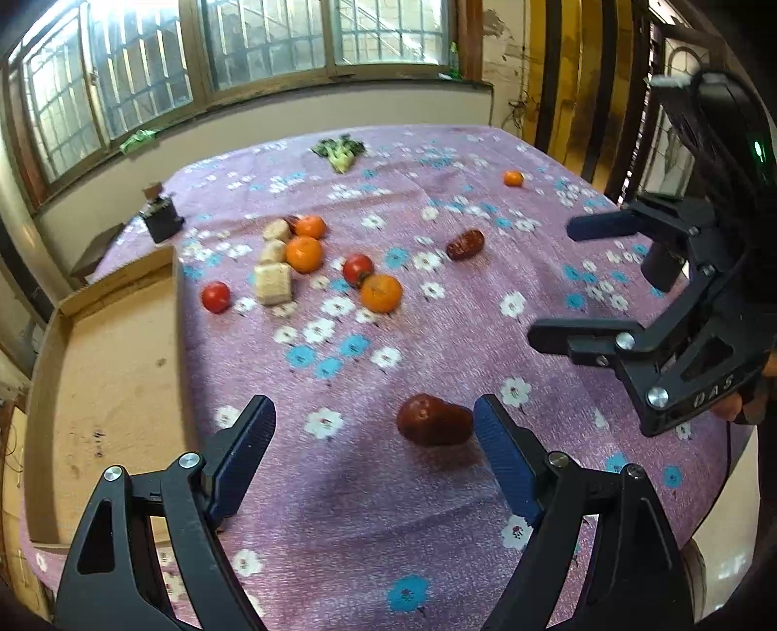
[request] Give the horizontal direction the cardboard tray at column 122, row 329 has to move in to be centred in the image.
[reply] right
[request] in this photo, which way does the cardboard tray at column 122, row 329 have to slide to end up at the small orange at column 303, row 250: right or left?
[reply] right
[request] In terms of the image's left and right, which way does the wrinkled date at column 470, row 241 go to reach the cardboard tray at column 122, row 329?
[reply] left
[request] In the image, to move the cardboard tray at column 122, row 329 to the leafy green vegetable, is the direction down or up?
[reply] up
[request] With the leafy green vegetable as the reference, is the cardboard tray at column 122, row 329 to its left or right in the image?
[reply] left
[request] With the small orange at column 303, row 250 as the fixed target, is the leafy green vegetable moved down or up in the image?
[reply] down
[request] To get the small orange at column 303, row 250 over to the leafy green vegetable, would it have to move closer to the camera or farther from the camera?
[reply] farther
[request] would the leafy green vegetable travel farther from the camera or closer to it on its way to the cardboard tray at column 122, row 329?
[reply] closer
